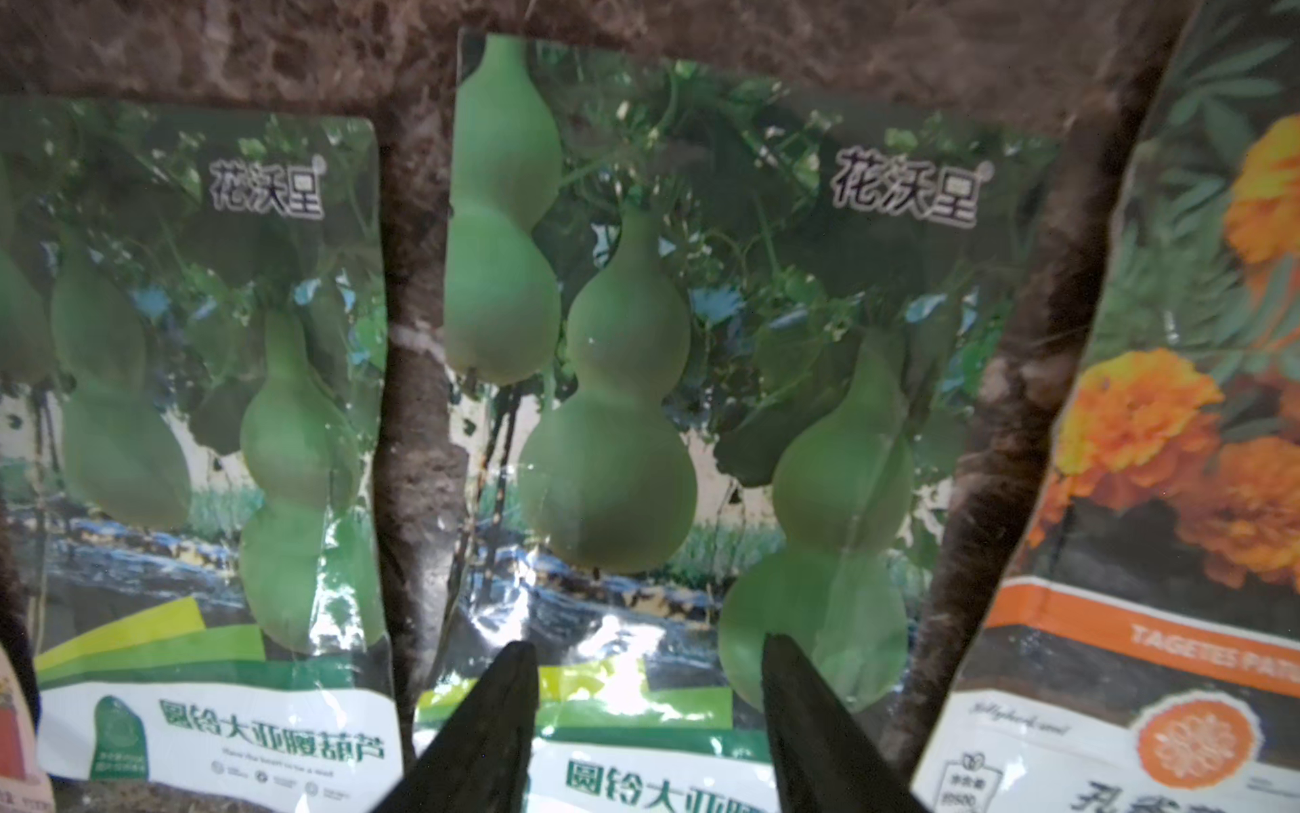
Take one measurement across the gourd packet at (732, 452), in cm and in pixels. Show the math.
Real span ≈ 10.9 cm
Edges: (452, 414), (951, 482)
Span in pixels = √((951 − 452)² + (482 − 414)²) = 504 px
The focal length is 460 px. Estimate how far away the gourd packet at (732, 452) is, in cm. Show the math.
Depth = focal length × real span / span in pixels = 460 × 10.9 / 504 = 9.9 cm
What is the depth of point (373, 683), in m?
0.12
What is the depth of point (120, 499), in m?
0.12
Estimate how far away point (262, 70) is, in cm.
9.7
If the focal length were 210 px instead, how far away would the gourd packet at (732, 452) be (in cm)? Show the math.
Depth = focal length × real span / span in pixels = 210 × 10.9 / 504 = 4.5 cm
